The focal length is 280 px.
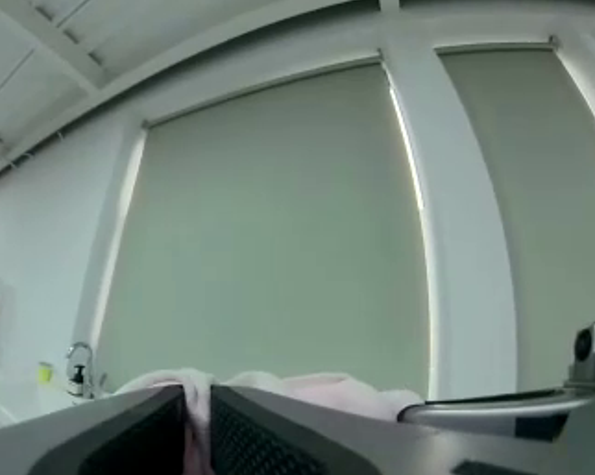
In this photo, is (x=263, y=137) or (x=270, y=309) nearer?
(x=270, y=309)

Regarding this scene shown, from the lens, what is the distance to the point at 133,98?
168.8 centimetres

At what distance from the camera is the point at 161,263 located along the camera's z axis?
4.203ft

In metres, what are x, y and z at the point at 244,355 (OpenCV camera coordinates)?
(-0.186, 0.463, 1.031)

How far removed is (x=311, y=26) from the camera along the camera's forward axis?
4.671 ft

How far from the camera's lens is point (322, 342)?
100.2cm

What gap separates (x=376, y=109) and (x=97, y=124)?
1.964 m

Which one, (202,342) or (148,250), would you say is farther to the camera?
(148,250)

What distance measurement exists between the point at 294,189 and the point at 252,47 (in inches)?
37.86

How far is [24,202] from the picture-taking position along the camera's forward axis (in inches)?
66.75

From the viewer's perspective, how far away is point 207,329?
110.1 cm

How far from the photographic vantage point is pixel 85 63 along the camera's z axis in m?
1.393

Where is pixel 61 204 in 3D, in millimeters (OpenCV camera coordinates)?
(-1610, -265, 1480)

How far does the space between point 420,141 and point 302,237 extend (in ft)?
1.914

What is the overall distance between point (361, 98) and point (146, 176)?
1.298m

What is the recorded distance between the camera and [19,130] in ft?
6.178

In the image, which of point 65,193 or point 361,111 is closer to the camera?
point 361,111

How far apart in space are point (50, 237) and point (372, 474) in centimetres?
211.8

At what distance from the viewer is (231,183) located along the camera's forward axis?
136.0cm

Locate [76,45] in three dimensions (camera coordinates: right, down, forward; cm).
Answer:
(-138.1, -139.8, 130.4)

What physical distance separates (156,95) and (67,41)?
29.75 inches
